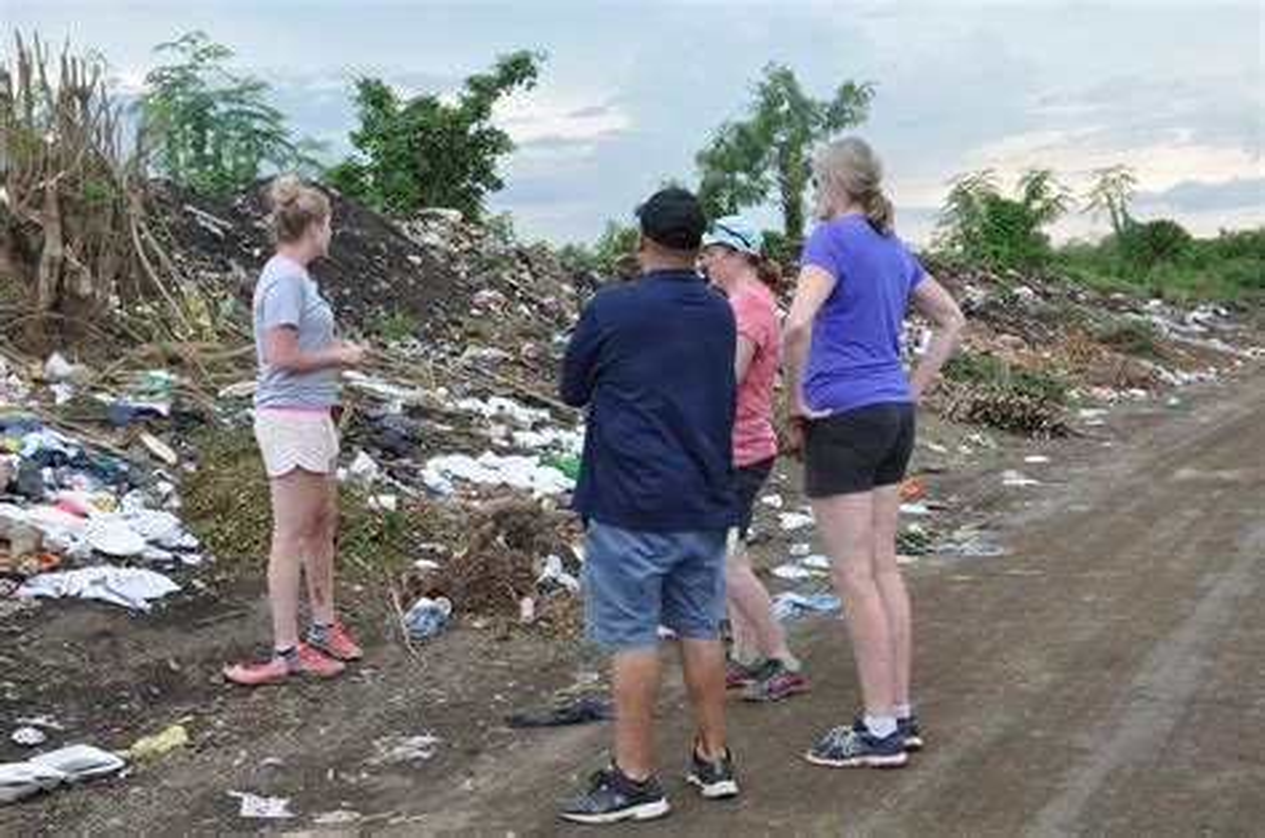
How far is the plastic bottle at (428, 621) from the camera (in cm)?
599.8
